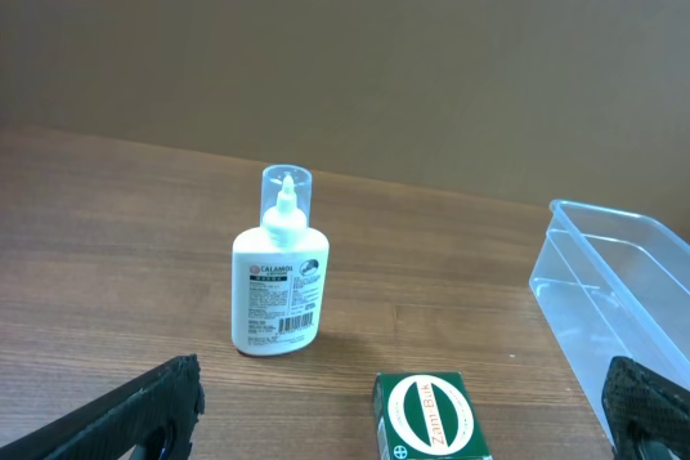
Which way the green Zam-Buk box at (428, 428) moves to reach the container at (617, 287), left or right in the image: right.
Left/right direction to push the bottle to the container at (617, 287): right.
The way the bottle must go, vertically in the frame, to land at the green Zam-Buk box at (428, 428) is down.
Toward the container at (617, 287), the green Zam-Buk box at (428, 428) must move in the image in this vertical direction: up.
